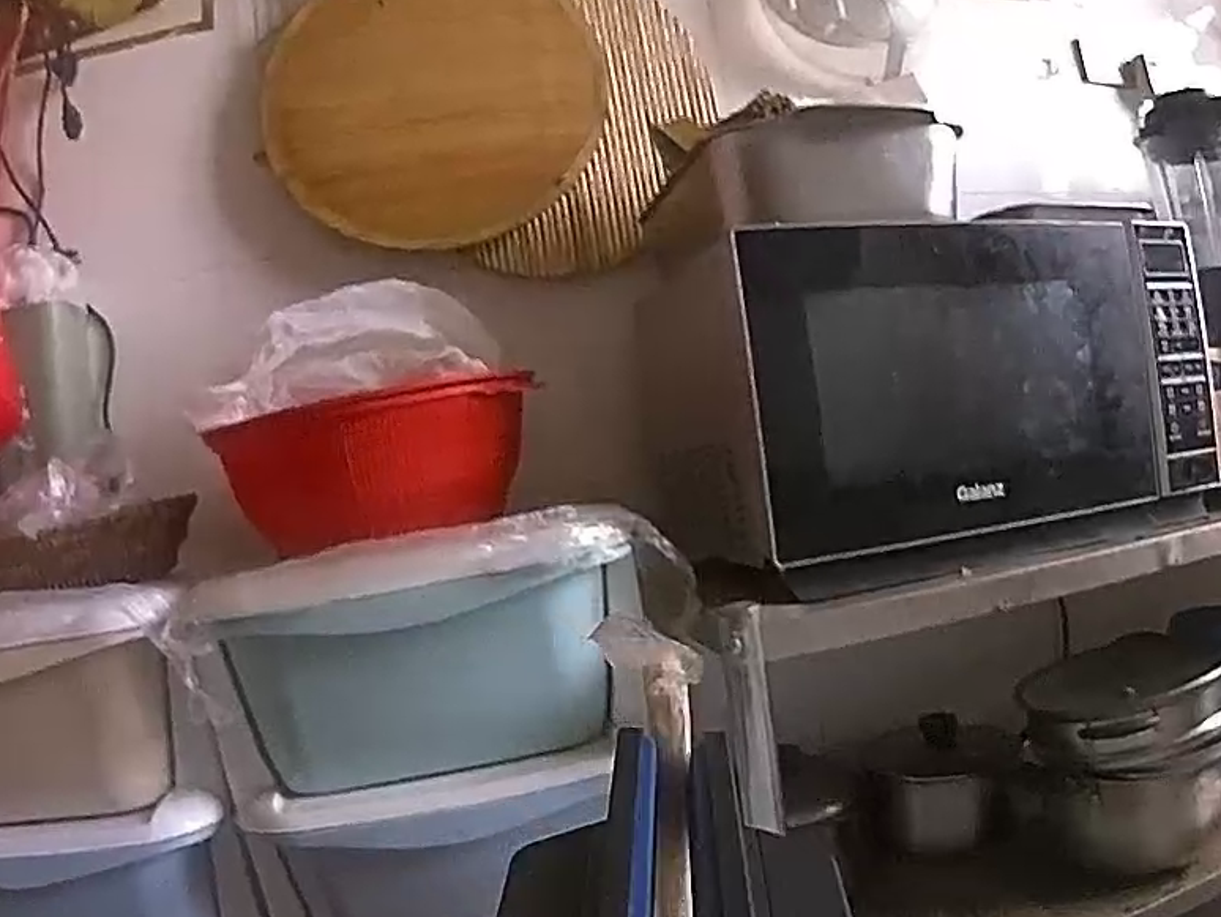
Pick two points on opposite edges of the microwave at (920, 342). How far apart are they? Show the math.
Actual span ~ 25.5 cm
Opposite edges: (906, 221), (943, 540)
Apparent span = sqrt((943 - 906)**2 + (540 - 221)**2) = 321 px
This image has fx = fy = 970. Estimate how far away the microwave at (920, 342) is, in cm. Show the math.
Depth = focal length * actual span / apparent span = 970 * 25.5 / 321 = 77.1 cm
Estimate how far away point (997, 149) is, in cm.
115.2
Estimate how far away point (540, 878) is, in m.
0.092
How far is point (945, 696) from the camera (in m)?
1.119
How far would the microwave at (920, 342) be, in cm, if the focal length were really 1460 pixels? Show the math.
Depth = focal length * actual span / apparent span = 1460 * 25.5 / 321 = 116.0 cm
